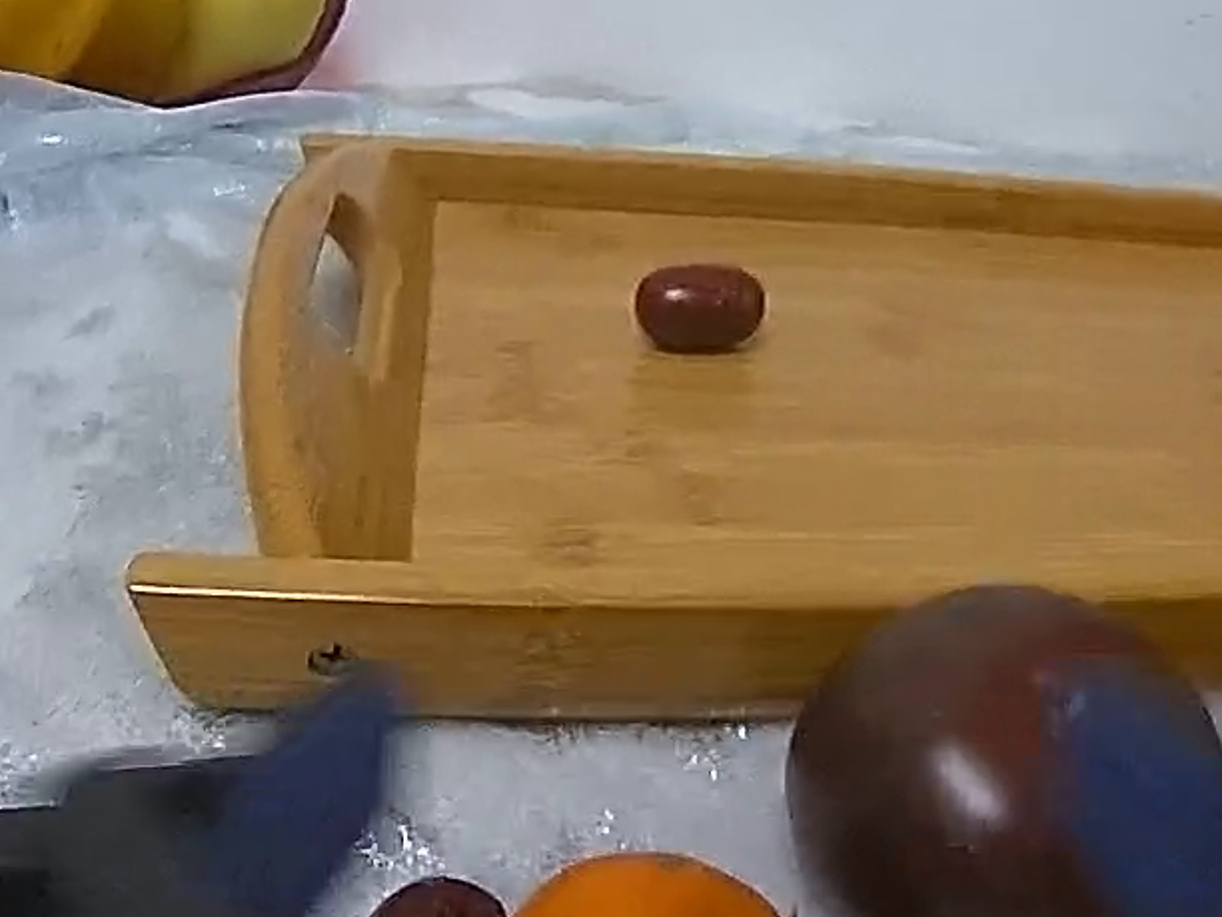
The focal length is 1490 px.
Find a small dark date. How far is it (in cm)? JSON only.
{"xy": [691, 310], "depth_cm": 35.7}
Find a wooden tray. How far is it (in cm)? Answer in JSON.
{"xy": [514, 508], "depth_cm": 28.4}
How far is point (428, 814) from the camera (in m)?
0.214
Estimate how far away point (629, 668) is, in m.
0.231
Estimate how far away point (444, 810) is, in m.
0.215
